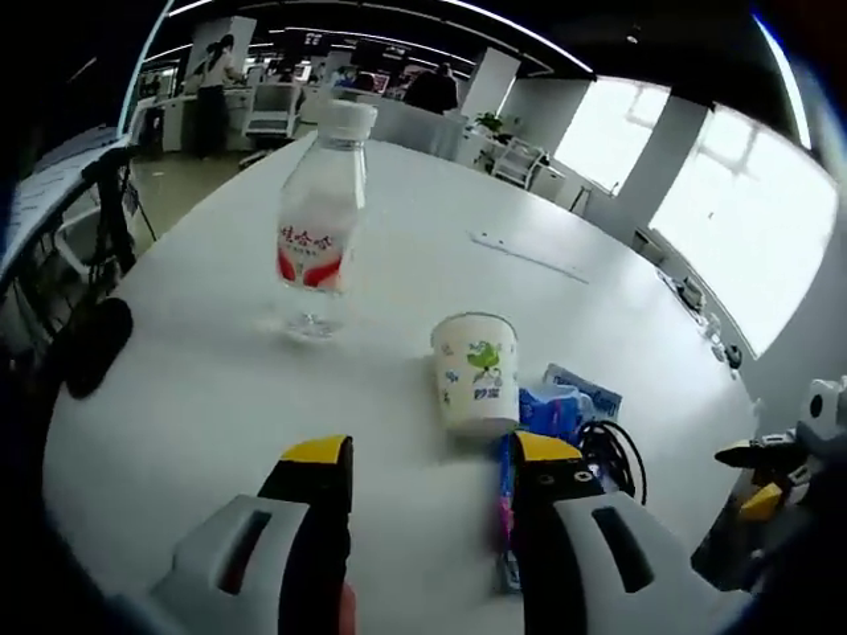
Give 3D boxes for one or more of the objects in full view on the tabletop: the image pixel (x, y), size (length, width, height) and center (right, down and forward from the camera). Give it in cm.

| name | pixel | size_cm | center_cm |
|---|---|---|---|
| white paper cup | [475, 353] | [7.8, 5.5, 6.2] | [3.2, 4.8, 19.8] |

